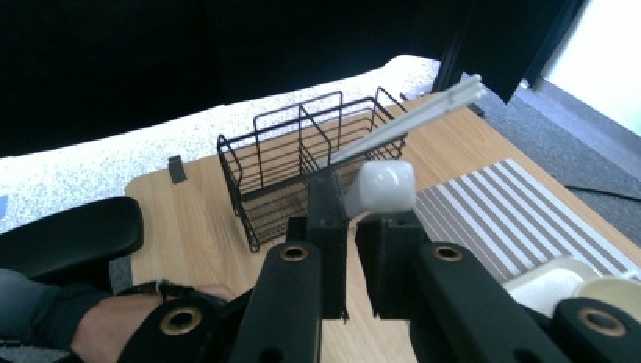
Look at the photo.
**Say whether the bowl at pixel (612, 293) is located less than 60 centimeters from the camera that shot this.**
yes

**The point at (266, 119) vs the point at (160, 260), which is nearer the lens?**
the point at (160, 260)

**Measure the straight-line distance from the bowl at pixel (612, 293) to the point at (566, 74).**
168.3 centimeters

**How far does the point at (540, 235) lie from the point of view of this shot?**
44.8 centimeters

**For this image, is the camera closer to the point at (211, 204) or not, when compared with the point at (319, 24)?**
yes

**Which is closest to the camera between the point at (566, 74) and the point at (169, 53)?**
the point at (169, 53)

